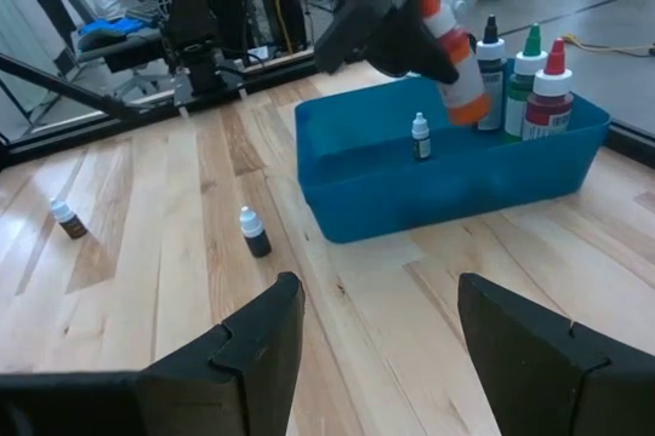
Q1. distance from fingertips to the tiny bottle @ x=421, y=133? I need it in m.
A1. 0.334 m.

